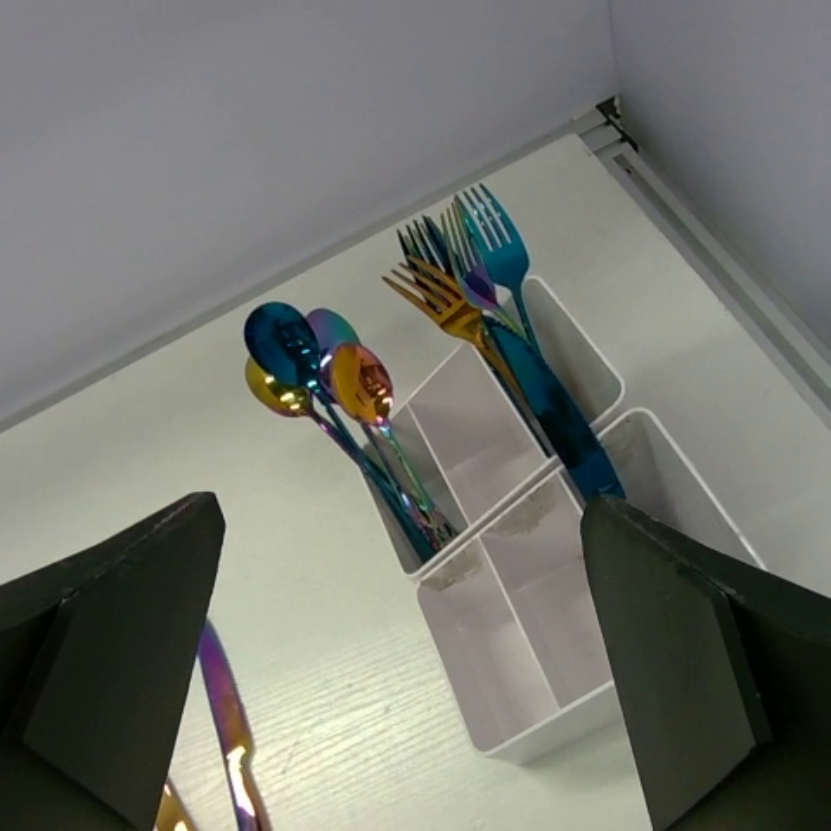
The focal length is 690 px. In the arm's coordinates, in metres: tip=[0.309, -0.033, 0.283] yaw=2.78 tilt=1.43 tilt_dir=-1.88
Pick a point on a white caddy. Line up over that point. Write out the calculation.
White caddy: at (542, 734)
Spot straight below the gripper: (572, 700)
Offset right in the picture ~ -0.012 m
Offset up in the picture ~ -0.019 m
Picture right, in the arm's axes = (cos(yaw), sin(yaw)) = (cos(2.78), sin(2.78)) = (-0.935, 0.354)
Picture up, in the arm's axes = (-sin(yaw), cos(yaw)) = (-0.354, -0.935)
Move = offset right * picture right + offset up * picture up = -0.012 * (-0.935, 0.354) + (-0.019) * (-0.354, -0.935) = (0.018, 0.014) m
New position = tip + move = (0.309, -0.033) + (0.018, 0.014) = (0.327, -0.019) m
Length of the move = sqrt(0.018**2 + 0.014**2) = 0.023 m
Lined up before moving (within 0.02 m)? 0.023 >= 0.02, so no
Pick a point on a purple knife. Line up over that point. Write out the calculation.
Purple knife: at (222, 727)
Spot straight below the gripper: (572, 700)
Offset right in the picture ~ -0.229 m
Offset up in the picture ~ 0.000 m
Picture right, in the arm's axes = (cos(yaw), sin(yaw)) = (cos(2.78), sin(2.78)) = (-0.935, 0.354)
Picture up, in the arm's axes = (-sin(yaw), cos(yaw)) = (-0.354, -0.935)
Move = offset right * picture right + offset up * picture up = -0.229 * (-0.935, 0.354) + 0.000 * (-0.354, -0.935) = (0.214, -0.081) m
New position = tip + move = (0.309, -0.033) + (0.214, -0.081) = (0.523, -0.114) m
Length of the move = sqrt(0.214**2 + (-0.081)**2) = 0.229 m
Lined up before moving (within 0.02 m)? 0.229 >= 0.02, so no
